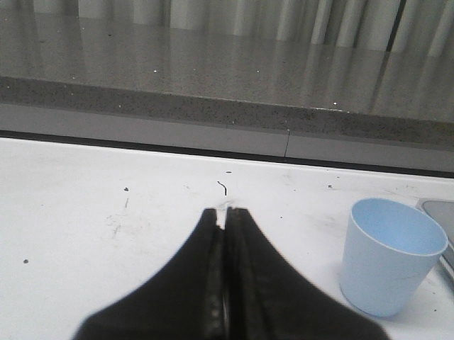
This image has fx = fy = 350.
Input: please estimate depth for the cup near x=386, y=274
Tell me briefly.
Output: The cup near x=386, y=274 has a depth from the camera of 27.7 cm.
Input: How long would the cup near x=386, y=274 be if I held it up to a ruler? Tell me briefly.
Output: A ruler laid along the cup near x=386, y=274 would read about 10.3 cm.
